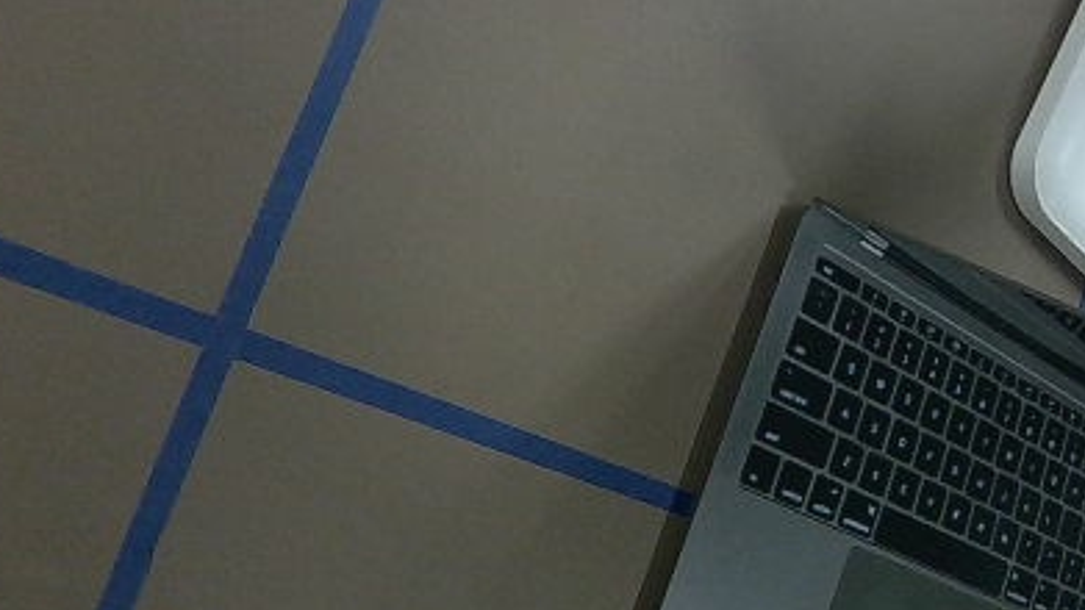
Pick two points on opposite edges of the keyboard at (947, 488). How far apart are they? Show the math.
Physical span ~ 10.3 cm
Endpoints: (916, 561), (1003, 363)
Apparent span = sqrt((1003 - 916)**2 + (561 - 363)**2) = 216 px
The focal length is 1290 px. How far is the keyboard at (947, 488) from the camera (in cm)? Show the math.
Distance = focal length * physical span / apparent span = 1290 * 10.3 / 216 = 61.5 cm
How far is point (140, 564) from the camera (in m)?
0.387
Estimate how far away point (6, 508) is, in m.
0.364
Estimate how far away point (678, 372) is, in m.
0.505
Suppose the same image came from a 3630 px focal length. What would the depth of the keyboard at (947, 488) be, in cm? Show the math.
Distance = focal length * physical span / apparent span = 3630 * 10.3 / 216 = 173.1 cm
